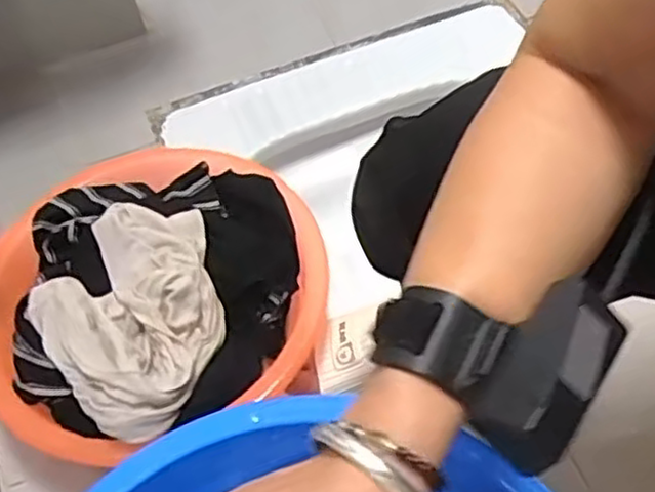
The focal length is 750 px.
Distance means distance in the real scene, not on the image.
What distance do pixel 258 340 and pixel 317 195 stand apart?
34.6 cm

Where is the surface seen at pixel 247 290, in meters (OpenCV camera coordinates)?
(-0.077, 0.043, 0.725)

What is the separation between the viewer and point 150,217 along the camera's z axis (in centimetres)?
71.5

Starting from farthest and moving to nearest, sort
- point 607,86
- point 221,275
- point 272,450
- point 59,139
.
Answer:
point 59,139, point 221,275, point 272,450, point 607,86

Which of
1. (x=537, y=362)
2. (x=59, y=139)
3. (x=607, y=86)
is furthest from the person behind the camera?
(x=59, y=139)

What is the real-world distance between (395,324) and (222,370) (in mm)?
462

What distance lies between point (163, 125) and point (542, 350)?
2.710 ft

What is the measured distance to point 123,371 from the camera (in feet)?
2.064

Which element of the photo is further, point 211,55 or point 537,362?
point 211,55

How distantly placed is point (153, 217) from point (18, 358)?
175 millimetres

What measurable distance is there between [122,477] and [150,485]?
1.6 centimetres

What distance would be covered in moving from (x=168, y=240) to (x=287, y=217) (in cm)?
13.7

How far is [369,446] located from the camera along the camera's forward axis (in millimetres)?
279

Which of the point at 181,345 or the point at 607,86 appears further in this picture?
the point at 181,345

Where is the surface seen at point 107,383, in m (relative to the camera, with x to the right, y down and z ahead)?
(-0.185, 0.115, 0.632)

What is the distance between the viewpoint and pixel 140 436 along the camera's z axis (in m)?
0.630

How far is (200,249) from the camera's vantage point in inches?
28.12

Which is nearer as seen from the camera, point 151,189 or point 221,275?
point 221,275

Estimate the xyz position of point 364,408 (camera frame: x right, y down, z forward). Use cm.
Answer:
(1.4, 6.3, 28.9)

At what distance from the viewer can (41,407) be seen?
2.246 feet

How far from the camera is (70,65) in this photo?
41.06 inches

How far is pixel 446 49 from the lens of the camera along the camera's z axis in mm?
1114

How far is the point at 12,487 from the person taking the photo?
0.754 meters
